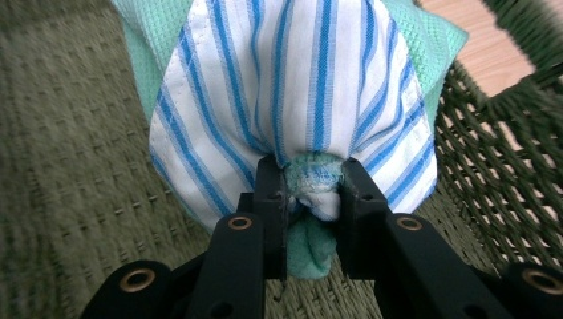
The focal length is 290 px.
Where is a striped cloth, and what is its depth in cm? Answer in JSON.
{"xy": [292, 85], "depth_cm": 8.2}
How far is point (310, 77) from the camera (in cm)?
8.0
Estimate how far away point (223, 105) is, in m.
0.098
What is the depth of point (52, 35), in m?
0.212
